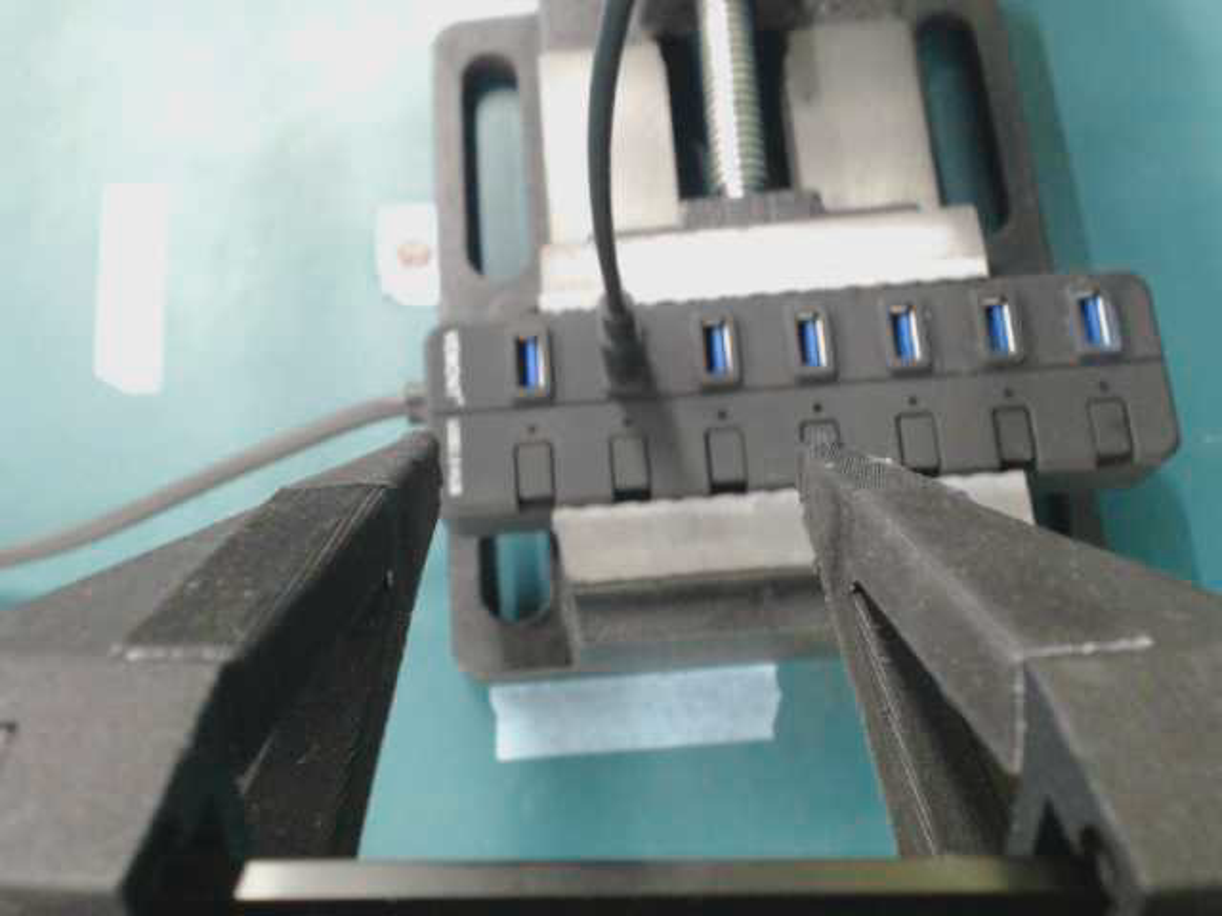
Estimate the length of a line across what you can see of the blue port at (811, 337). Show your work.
Real size: about 1.2 cm
Endpoints: (811, 315), (811, 367)
Size in pixels = 367 - 315 = 52 px
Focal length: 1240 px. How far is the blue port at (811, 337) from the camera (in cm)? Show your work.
Distance from the camera = focal length * real size / size in pixels = 1240 * 1.2 / 52 = 28.6 cm
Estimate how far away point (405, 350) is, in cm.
33.7
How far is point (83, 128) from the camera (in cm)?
36.2
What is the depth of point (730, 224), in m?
0.290
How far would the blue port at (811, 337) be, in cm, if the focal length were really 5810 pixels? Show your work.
Distance from the camera = focal length * real size / size in pixels = 5810 * 1.2 / 52 = 134.1 cm
